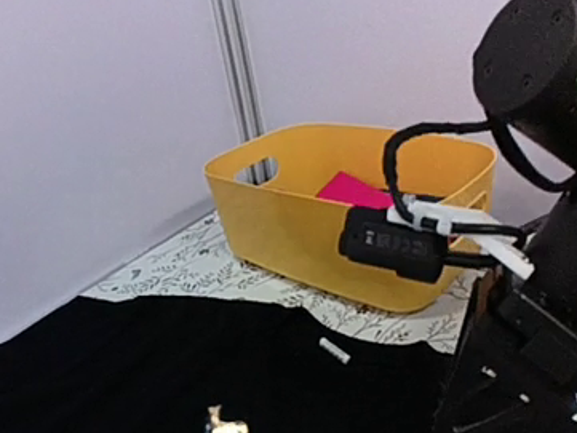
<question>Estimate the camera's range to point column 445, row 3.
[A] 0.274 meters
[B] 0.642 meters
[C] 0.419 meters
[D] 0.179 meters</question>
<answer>B</answer>
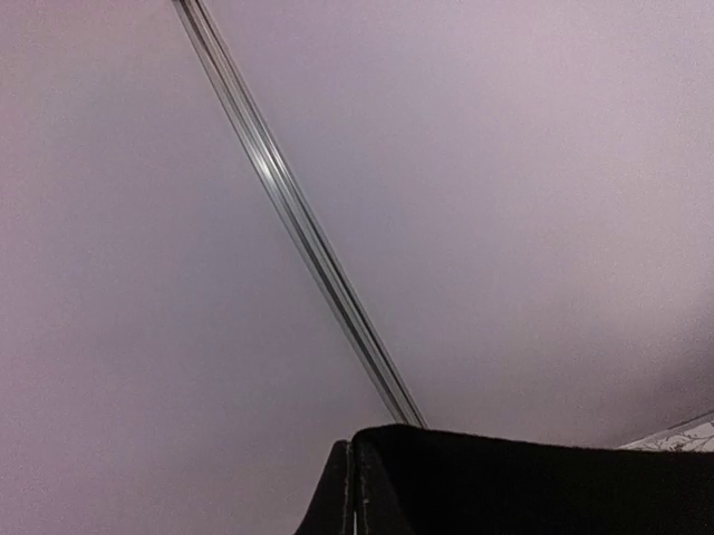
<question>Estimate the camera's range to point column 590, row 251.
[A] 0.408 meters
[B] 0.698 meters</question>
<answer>A</answer>
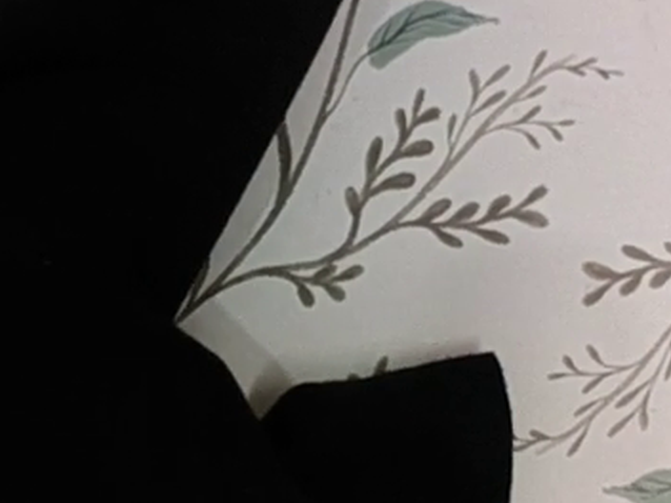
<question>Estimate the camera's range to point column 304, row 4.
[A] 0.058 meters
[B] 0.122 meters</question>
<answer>B</answer>
